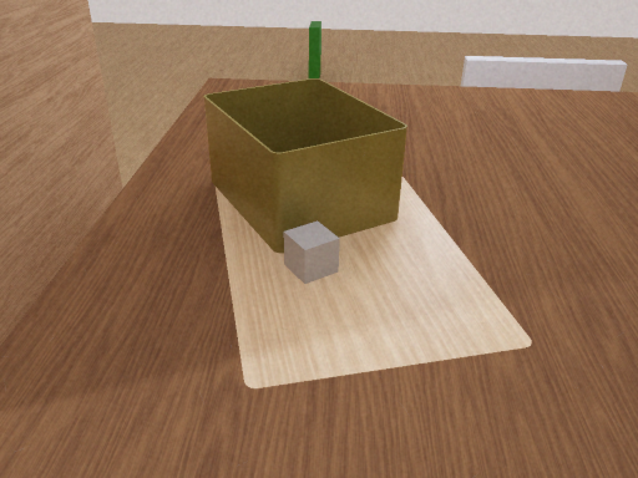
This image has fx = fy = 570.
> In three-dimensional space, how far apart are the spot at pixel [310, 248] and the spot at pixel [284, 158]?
4.0 in.
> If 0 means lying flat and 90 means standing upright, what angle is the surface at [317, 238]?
1°.
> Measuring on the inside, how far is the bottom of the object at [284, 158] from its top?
5.0 in.
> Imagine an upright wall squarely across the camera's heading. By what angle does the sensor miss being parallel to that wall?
32°.
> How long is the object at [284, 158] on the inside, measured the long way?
8.9 in.
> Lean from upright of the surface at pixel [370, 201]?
0°.
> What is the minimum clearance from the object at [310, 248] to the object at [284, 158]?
0.8 in.
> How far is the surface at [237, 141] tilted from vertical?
0°.
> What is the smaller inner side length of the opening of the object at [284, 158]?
7.0 in.
